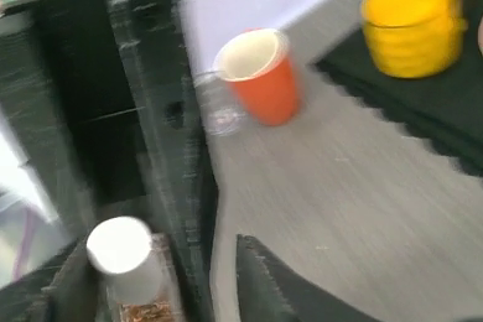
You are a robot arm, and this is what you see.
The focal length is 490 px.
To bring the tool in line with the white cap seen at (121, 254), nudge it left.
